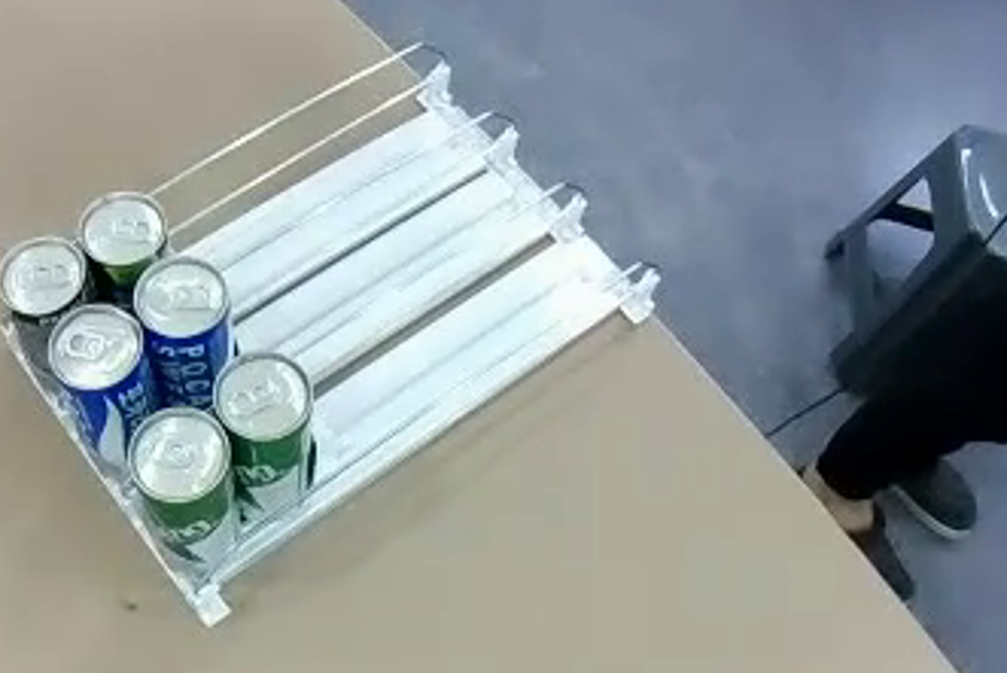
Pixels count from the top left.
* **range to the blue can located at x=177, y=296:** 58.0 centimetres
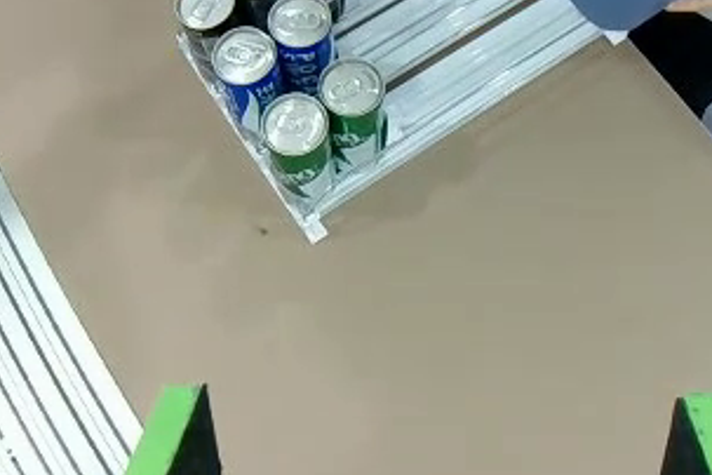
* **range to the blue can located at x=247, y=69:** 65.5 centimetres
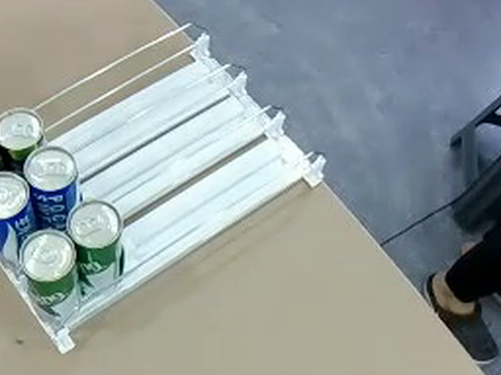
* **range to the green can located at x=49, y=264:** 64.1 centimetres
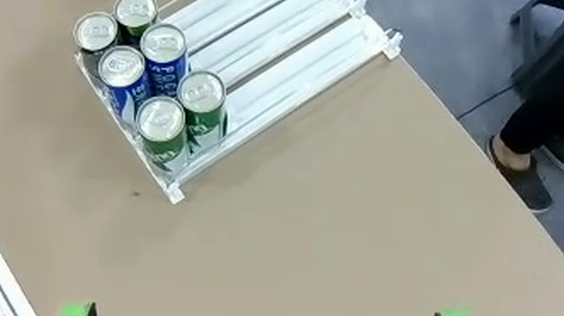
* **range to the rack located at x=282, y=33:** 83.9 centimetres
